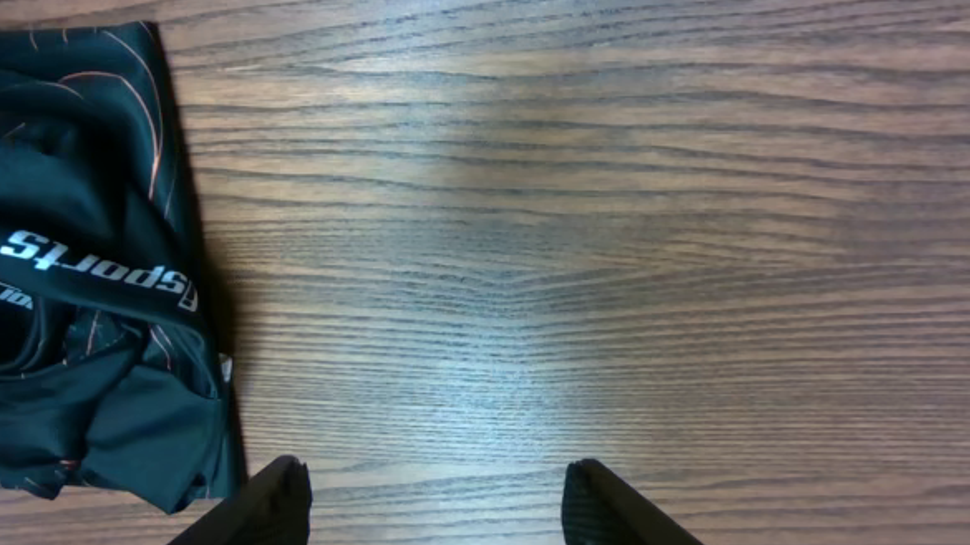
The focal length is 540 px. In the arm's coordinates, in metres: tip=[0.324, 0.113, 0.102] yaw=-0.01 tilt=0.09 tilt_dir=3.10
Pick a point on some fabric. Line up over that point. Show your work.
Fabric: pixel (68, 391)
Where the gripper would land: (463, 261)
Gap right in the picture ≈ -0.151 m
Gap up in the picture ≈ -0.052 m
Picture right, in the arm's axes = (cos(yaw), sin(yaw)) = (cos(-0.01), sin(-0.01)) = (1.000, -0.010)
Picture up, in the arm's axes = (-sin(yaw), cos(yaw)) = (0.010, 1.000)
Move = gap right × picture right + gap up × picture up = -0.151 × (1.000, -0.010) + (-0.052) × (0.010, 1.000) = (-0.152, -0.050) m
Target = tip + move = (0.324, 0.113) + (-0.152, -0.050) = (0.172, 0.063) m
Distance to move = √((-0.152)² + (-0.050)²) = 0.160 m
Lined up already (within 0.02 m)? 0.160 ≥ 0.02, so no
